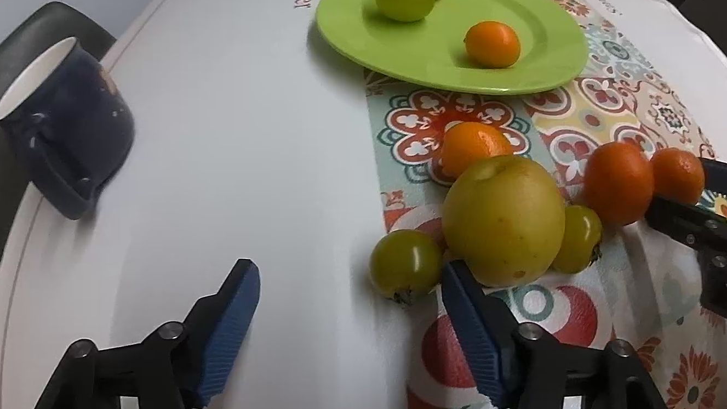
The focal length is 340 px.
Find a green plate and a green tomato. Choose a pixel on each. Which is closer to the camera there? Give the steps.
Green plate: pixel (425, 52), depth ≈ 22.0 cm
Green tomato: pixel (404, 260), depth ≈ 11.5 cm
Depths: 11.5 < 22.0
Closer to the camera: green tomato
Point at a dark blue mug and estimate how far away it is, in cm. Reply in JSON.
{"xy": [63, 113], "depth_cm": 13.8}
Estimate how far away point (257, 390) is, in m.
0.113
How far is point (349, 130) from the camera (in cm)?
18.9
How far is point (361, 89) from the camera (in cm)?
21.0
